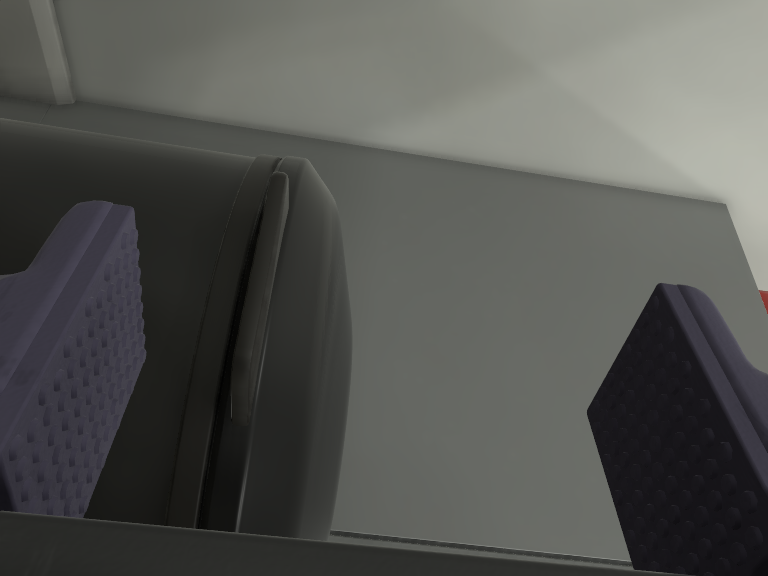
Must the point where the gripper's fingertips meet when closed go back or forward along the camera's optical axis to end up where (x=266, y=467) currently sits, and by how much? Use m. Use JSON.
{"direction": "forward", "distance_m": 0.058}

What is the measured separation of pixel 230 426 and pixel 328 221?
0.307 feet

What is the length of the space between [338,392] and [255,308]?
3.07 inches

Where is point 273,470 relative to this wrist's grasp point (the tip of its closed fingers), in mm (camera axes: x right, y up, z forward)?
(-33, -46, 60)

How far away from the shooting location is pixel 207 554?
2.44 inches

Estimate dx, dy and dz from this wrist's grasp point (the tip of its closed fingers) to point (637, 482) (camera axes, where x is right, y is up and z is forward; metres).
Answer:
(0.045, -0.029, -0.009)

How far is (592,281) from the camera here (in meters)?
0.633

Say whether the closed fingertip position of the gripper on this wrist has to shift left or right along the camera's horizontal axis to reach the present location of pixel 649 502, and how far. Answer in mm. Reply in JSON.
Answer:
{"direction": "right", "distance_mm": 46}

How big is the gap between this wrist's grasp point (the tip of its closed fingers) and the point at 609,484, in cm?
5.5

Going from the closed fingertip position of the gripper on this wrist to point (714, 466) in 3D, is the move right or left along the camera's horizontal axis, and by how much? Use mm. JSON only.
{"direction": "right", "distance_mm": 49}

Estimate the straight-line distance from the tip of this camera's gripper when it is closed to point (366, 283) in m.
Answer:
0.458

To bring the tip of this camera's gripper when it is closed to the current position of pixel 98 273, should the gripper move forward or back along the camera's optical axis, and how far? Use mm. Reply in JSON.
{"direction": "back", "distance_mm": 31}

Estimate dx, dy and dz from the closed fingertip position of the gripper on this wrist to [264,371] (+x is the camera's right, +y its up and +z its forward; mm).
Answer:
(-35, -17, 59)

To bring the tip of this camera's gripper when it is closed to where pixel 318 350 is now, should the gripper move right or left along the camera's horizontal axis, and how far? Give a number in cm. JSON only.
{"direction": "left", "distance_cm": 2.2}

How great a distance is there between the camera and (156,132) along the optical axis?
663mm

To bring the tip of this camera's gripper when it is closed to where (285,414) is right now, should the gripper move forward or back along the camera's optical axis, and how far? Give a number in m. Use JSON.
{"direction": "forward", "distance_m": 0.064}

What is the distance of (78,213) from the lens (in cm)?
10.9

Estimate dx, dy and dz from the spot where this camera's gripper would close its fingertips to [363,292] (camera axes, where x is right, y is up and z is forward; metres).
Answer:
(-0.019, 0.003, 0.451)

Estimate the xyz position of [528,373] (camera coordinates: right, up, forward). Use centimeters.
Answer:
(12.1, -7.2, 55.7)

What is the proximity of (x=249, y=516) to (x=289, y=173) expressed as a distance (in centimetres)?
12.2
